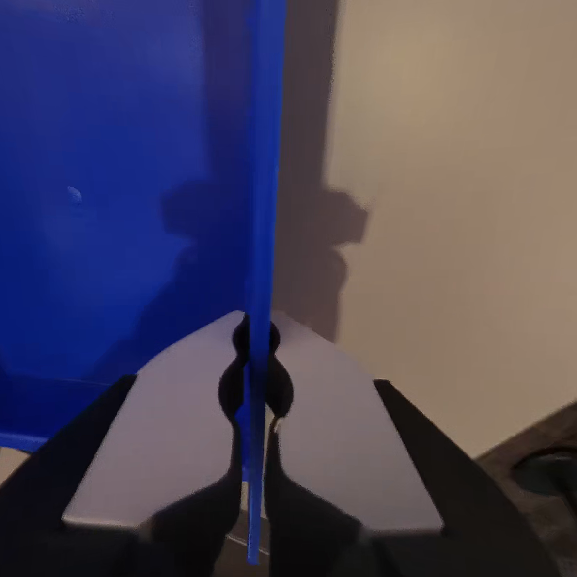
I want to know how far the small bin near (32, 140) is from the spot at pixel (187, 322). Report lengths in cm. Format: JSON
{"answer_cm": 10.8}
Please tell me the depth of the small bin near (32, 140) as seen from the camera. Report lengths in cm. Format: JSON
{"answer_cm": 17.5}
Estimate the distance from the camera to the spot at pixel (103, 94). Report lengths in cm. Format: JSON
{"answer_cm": 16.4}
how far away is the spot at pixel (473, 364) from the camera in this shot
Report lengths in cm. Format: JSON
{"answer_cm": 22.6}
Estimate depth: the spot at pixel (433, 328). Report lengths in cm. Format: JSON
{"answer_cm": 21.6}
